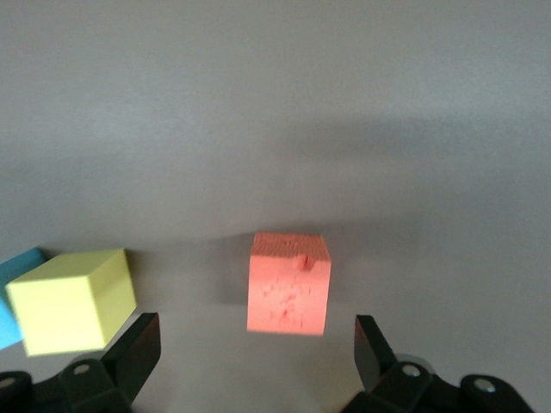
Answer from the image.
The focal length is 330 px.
distance camera the orange cube at (x=289, y=271)
Tell me briefly. It's about 24.9 centimetres away.
pointing at the blue block at (x=18, y=266): required horizontal and vertical move
Tell me briefly. I'd say 20.8 centimetres left and 0.5 centimetres up.
Which way must you shift to be aligned with the yellow block at (x=71, y=303): left or right? Tell me briefly. Confirmed: left.
What forward advance puts the fingertips level with the yellow block at (x=71, y=303)? Tell me briefly. Still 8.3 centimetres.
How big is the sideways gap from the hand to the orange cube at (x=289, y=271), and which way? Tell me briefly. Something like 1.9 centimetres right.
The blue block at (x=18, y=266): still ahead of the fingertips after they advance 20 centimetres in the direction they face? No.
